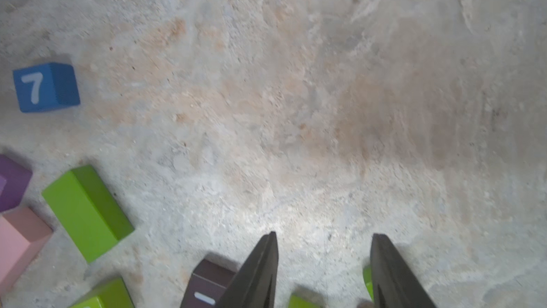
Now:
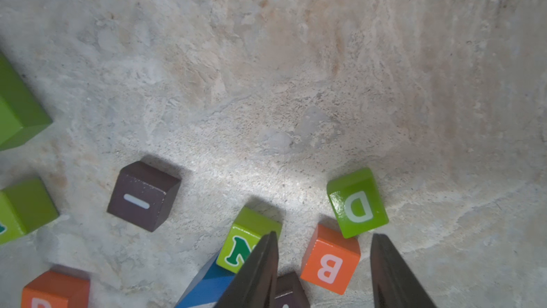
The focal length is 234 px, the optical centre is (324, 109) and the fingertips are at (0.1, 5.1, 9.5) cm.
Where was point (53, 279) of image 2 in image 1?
out of view
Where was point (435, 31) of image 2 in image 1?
[443, 137]
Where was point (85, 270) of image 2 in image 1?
out of view
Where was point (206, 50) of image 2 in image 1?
[257, 165]
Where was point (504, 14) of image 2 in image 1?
[497, 120]
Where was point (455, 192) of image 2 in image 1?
[477, 272]
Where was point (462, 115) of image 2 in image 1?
[474, 204]
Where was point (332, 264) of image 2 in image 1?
out of view
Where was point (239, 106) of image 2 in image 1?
[285, 208]
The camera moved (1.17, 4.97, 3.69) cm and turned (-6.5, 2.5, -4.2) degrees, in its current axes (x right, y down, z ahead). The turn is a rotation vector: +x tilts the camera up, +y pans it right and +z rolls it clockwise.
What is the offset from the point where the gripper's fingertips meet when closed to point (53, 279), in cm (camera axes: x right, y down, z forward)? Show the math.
In image 1: out of view, so can't triangulate
Depth ≈ 16.1 cm
Right of the camera ≈ -18.8 cm
Down from the camera ≈ 10.9 cm
Offset = (right, down, depth) - fingertips = (-18.8, 10.9, 16.1) - (0.1, 5.1, 9.5) = (-18.9, 5.8, 6.6) cm
Between the fingers? no
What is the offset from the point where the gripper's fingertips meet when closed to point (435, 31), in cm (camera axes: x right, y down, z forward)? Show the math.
In image 1: (443, 137)
Lens distortion: small, but non-square pixels can throw off triangulation
Depth ≈ 14.3 cm
Right of the camera ≈ 6.8 cm
Down from the camera ≈ -4.4 cm
Offset = (right, down, depth) - fingertips = (6.8, -4.4, 14.3) - (0.1, 5.1, 9.5) = (6.7, -9.5, 4.8) cm
Between the fingers? no
